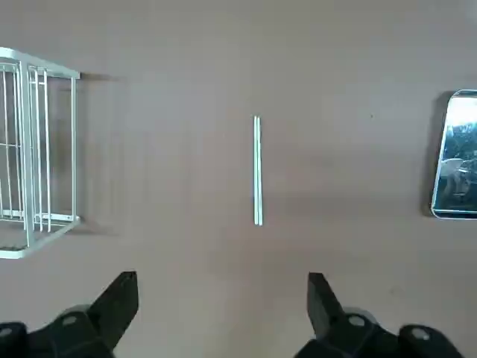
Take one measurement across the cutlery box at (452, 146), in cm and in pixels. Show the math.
Physical size: about 25.9 cm
Endpoints: (452, 94), (452, 218)
Size in pixels = 218 - 94 = 124 px
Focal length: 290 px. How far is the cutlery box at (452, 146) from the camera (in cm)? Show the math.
Distance = focal length * physical size / size in pixels = 290 * 25.9 / 124 = 60.6 cm
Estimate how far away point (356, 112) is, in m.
0.588
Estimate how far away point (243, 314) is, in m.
0.661
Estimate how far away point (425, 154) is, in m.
0.602
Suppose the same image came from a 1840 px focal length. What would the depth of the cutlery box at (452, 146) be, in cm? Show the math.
Distance = focal length * physical size / size in pixels = 1840 * 25.9 / 124 = 384.3 cm
